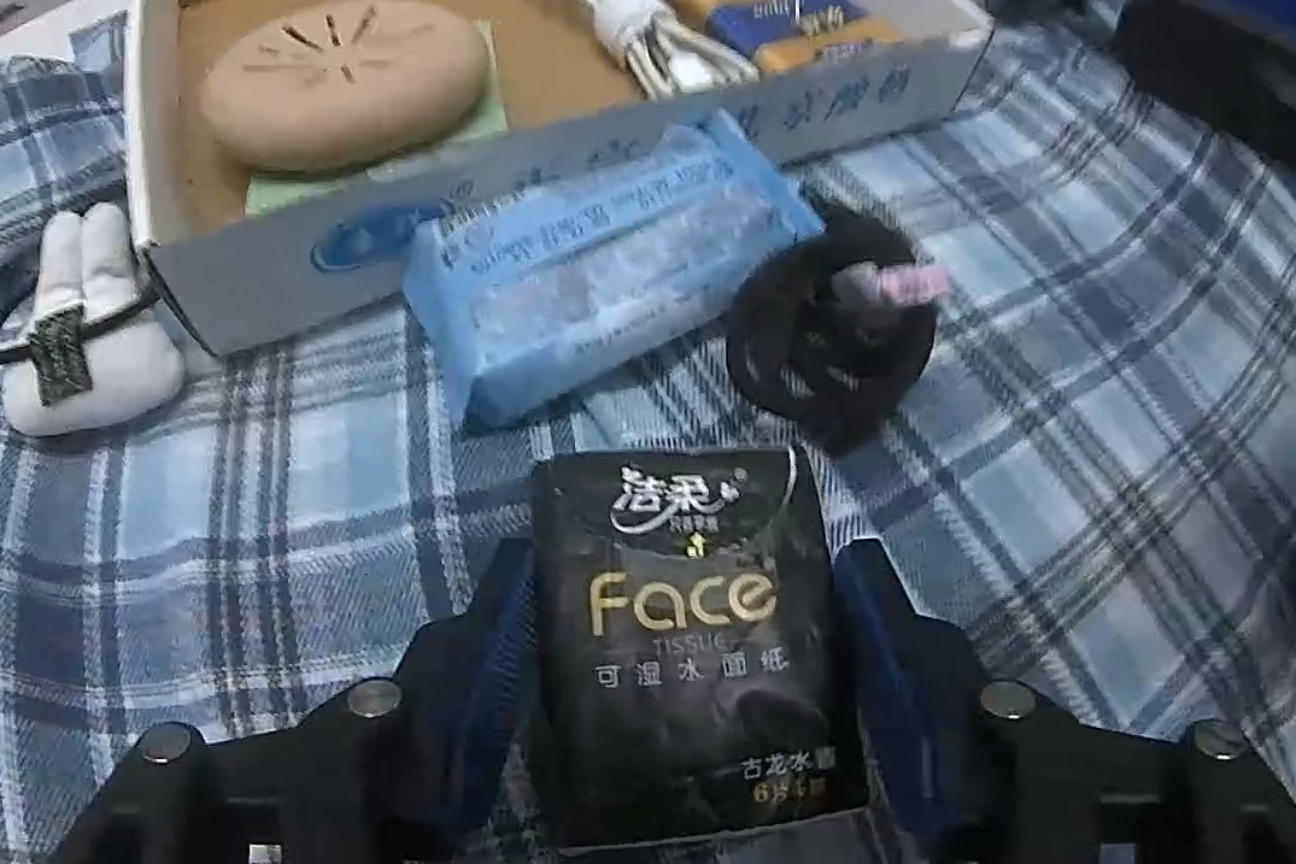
The light-blue plastic tissue pack, length end to end? Give it in millimetres. Leave out the unit.
Answer:
78
I'm curious how wide the light-blue plastic tissue pack is. Give it in millimetres. Leave out the unit.
Answer:
36
